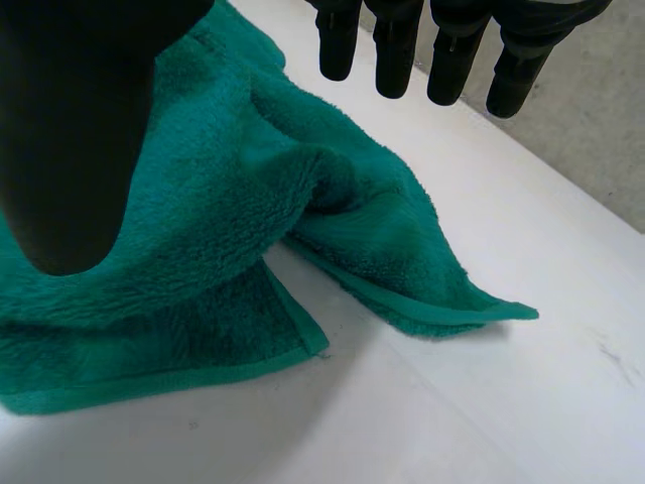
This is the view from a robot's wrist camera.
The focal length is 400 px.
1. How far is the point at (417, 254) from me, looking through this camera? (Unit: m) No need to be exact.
0.22 metres.
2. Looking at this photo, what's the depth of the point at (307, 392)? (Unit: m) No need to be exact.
0.17 metres.
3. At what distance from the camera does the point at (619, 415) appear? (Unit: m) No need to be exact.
0.25 metres.
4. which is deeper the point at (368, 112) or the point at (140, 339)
The point at (368, 112).
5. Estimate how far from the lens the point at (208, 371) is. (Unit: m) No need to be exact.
0.16 metres.
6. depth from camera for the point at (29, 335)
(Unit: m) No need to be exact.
0.14 metres.
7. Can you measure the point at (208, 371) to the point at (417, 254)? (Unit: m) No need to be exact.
0.12 metres.
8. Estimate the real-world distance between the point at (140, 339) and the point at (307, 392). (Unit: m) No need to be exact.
0.07 metres.
